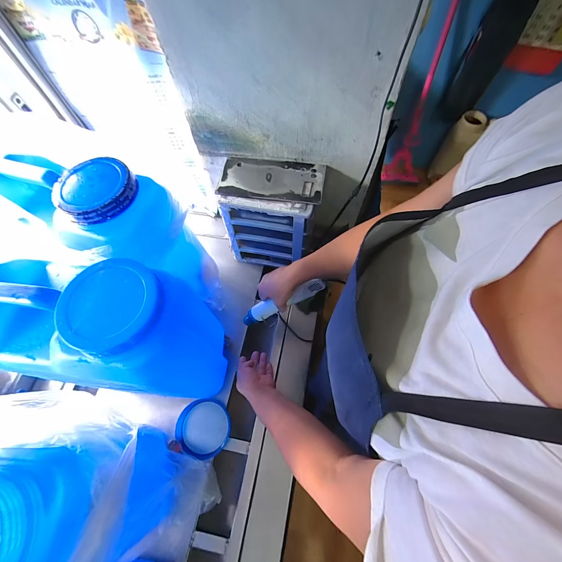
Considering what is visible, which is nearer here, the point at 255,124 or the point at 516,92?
the point at 255,124

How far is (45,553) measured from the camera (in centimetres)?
26.9

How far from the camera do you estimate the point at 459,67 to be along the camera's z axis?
1320 millimetres

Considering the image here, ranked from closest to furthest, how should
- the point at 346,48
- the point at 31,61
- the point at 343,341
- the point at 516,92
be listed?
the point at 343,341
the point at 346,48
the point at 31,61
the point at 516,92

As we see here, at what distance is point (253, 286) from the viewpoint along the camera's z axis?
2.641 ft

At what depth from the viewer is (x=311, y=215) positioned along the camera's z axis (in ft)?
1.947

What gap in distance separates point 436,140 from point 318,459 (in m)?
1.929

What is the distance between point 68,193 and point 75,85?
1.383ft

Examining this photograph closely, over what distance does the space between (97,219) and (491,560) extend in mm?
521

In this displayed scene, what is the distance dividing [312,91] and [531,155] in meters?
0.423

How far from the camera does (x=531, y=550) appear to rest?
119mm

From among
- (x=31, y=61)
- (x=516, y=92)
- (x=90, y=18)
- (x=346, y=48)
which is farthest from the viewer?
(x=516, y=92)

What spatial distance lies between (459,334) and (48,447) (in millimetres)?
447

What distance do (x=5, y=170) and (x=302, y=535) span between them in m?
1.454

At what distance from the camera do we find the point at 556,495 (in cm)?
12.2

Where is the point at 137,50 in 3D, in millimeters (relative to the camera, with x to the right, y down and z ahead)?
(-281, -452, 537)

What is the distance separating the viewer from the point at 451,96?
143.8 centimetres

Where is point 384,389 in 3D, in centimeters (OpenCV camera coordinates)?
(8.4, 8.8, 22.1)

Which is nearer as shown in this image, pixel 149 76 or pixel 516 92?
pixel 149 76

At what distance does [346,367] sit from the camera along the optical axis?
0.269 m

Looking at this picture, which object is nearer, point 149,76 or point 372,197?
point 149,76

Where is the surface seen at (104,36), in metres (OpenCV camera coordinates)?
(-0.343, -0.475, 0.532)

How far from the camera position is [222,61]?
487 millimetres
